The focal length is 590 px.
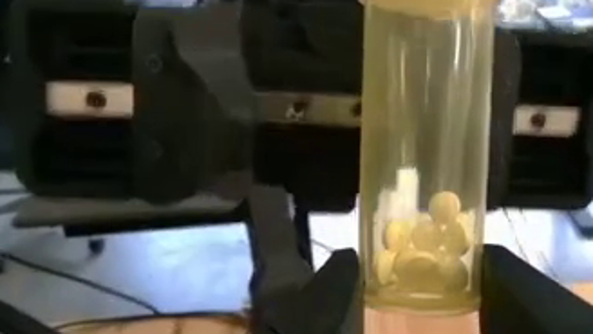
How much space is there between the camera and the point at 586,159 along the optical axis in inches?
6.64

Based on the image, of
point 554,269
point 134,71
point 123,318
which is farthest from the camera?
point 554,269

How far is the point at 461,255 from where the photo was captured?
3.99 inches

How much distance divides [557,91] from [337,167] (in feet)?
0.23

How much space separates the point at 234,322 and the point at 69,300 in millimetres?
1737

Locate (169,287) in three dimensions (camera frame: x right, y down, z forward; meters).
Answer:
(-0.478, 0.463, 2.304)

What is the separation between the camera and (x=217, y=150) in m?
0.18

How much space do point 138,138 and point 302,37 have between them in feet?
0.19

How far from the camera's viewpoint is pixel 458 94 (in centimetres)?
10.2

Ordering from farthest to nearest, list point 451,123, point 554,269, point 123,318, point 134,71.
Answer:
point 554,269 > point 123,318 > point 134,71 > point 451,123

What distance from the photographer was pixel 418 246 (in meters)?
0.10

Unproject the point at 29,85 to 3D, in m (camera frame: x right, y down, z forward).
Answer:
(-0.077, -0.024, 0.180)

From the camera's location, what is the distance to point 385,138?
0.11m

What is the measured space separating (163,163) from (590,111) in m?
0.13

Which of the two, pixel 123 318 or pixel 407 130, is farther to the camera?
pixel 123 318

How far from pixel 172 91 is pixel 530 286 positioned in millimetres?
125

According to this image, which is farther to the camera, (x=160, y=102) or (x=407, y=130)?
(x=160, y=102)

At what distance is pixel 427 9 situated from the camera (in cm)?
10.1

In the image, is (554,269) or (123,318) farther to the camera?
(554,269)

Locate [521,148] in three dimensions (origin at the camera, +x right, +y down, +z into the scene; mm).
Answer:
(71, -6, 177)

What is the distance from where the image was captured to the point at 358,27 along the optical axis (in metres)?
0.17

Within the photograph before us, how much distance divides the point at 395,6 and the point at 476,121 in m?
0.03

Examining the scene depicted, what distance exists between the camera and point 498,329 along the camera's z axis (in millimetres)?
84
